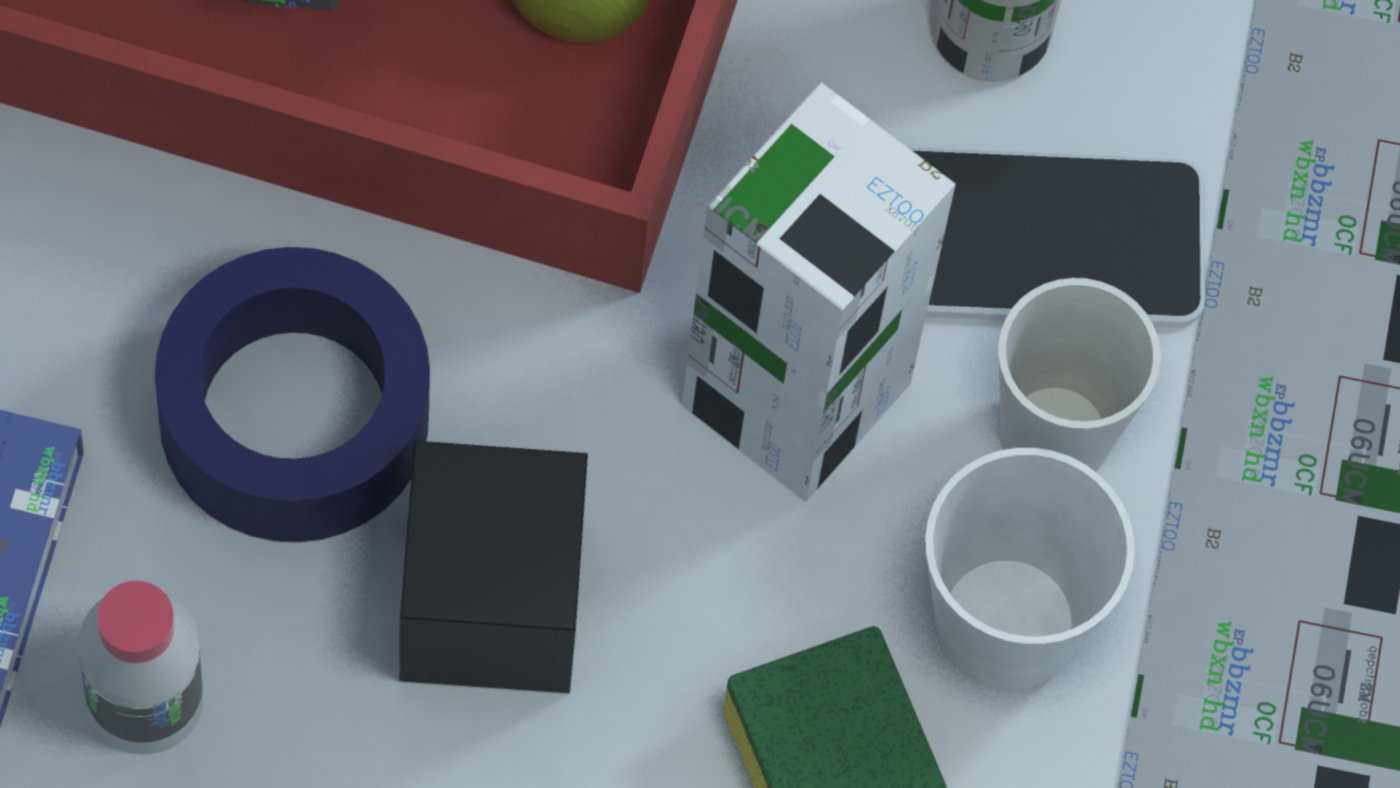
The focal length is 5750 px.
Ranking the point at (1232, 179) and the box at (814, 290) by distance from the camera, which comes out farther?
The point at (1232, 179) is further away.
Could you estimate how far the cup at (1074, 368) is from the camera?
Estimated at 2.41 meters.
Please determine how far apart the point at (1232, 179) and the box at (814, 290) are.
Straight line: 1.30 meters.
The point at (1336, 146) — depth?
Roughly 3.50 meters from the viewpoint.
